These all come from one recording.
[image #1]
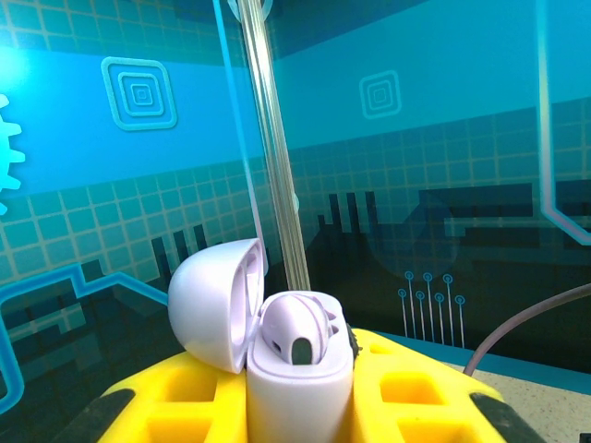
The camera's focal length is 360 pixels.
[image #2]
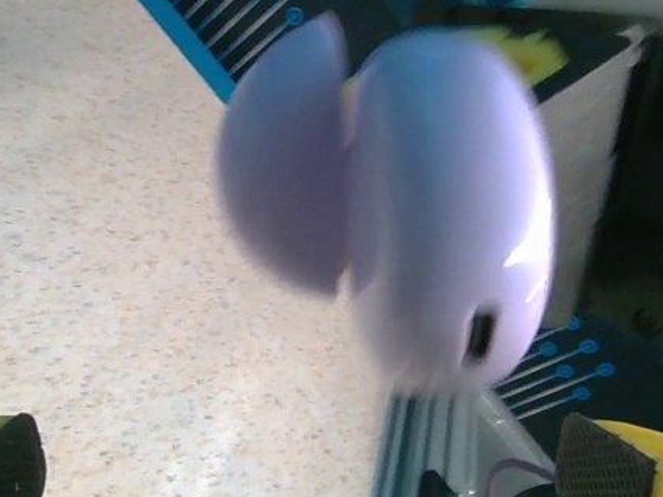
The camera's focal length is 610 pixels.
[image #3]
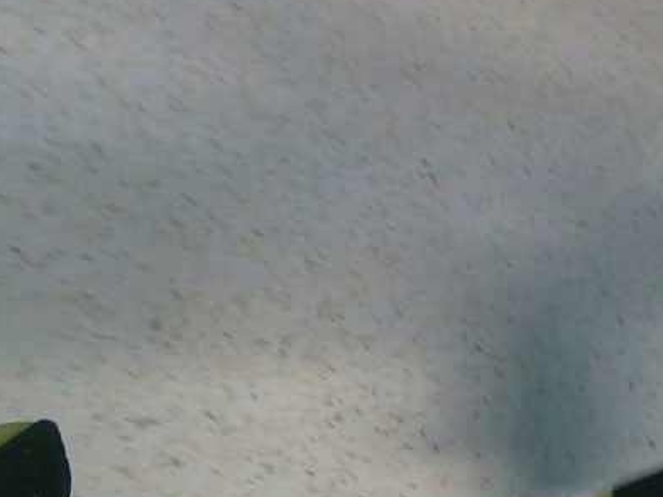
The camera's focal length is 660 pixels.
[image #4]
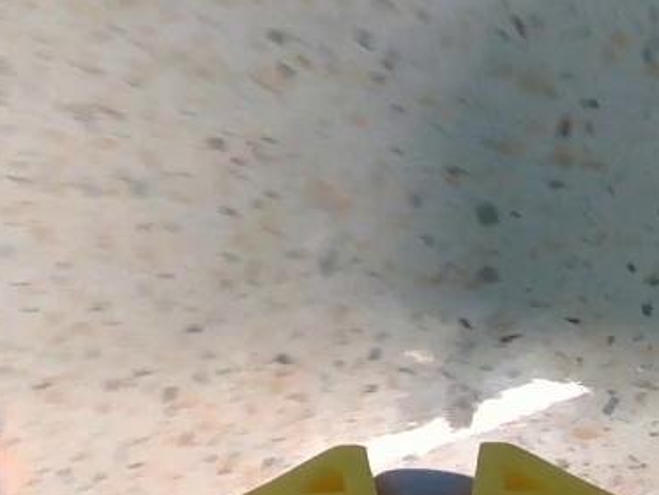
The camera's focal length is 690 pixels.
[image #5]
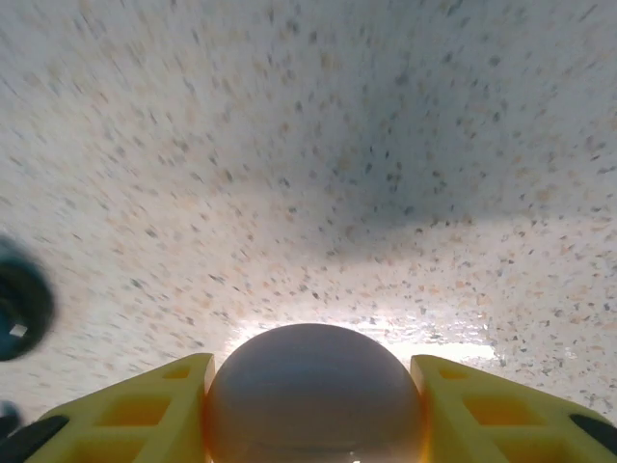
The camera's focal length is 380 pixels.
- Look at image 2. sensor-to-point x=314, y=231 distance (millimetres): 84
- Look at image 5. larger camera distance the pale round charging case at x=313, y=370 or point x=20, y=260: point x=20, y=260
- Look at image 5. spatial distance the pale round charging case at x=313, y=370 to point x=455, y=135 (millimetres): 89
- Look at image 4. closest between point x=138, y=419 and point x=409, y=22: point x=409, y=22
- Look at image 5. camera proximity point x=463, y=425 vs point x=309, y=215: point x=463, y=425
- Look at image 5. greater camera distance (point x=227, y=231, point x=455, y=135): point x=227, y=231
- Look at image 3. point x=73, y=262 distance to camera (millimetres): 270
